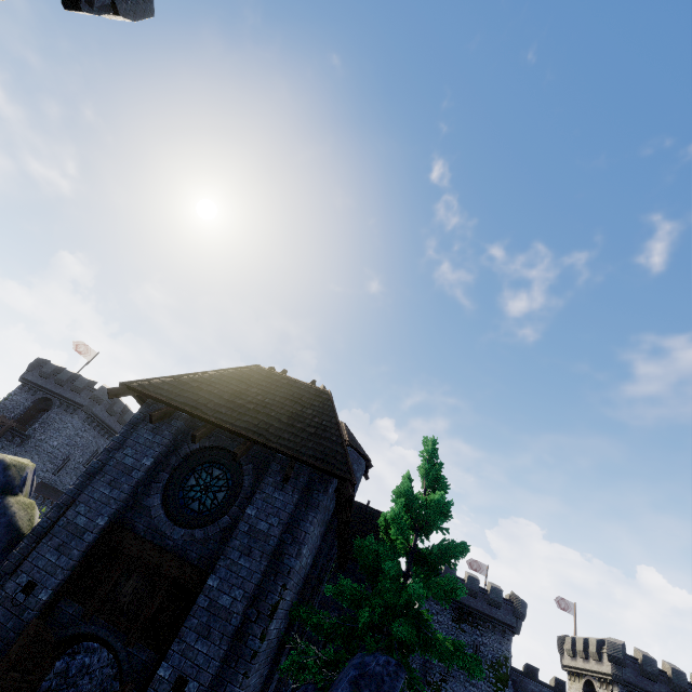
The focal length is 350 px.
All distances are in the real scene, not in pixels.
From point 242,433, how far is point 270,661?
5.65 m

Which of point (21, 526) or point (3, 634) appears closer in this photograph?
point (3, 634)

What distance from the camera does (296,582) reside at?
8.55 metres

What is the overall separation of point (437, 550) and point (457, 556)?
23.2 inches

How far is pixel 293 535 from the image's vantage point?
8016mm

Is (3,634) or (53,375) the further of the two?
(53,375)

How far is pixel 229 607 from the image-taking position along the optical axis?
7.02 metres

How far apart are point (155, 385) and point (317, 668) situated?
8.12 metres

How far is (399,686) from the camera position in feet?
22.7

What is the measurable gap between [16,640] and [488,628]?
1730 inches

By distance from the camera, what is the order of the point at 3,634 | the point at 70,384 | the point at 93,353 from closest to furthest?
the point at 3,634 < the point at 70,384 < the point at 93,353

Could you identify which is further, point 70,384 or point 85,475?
point 70,384

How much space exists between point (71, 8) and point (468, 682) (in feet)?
178

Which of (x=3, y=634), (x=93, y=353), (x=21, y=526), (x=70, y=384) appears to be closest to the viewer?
(x=3, y=634)

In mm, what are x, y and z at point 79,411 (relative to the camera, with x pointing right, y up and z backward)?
(-29970, -7356, -38906)

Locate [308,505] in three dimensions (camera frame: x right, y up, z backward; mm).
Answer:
(-909, -3886, -8430)

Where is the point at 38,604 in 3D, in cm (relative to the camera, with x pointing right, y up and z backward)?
(-622, -523, -699)

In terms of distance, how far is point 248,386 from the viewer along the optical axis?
11352 mm

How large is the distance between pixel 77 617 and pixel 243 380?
6681mm

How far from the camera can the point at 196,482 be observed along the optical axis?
9.10 meters

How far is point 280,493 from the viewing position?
840 centimetres

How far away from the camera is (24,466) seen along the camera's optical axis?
9469mm

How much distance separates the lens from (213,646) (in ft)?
21.8
